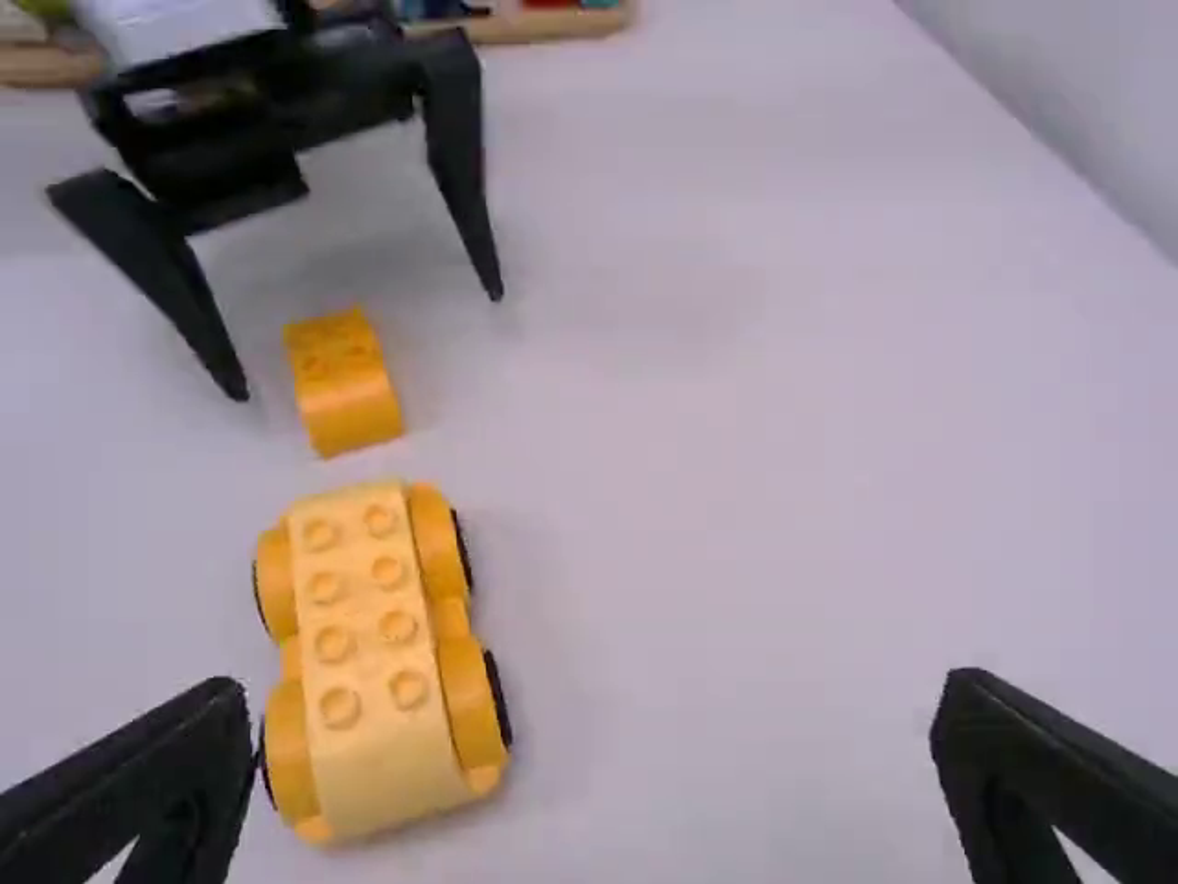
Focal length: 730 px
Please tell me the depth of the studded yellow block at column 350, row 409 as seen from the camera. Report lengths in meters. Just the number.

0.250

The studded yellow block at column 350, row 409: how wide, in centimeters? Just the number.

3.0

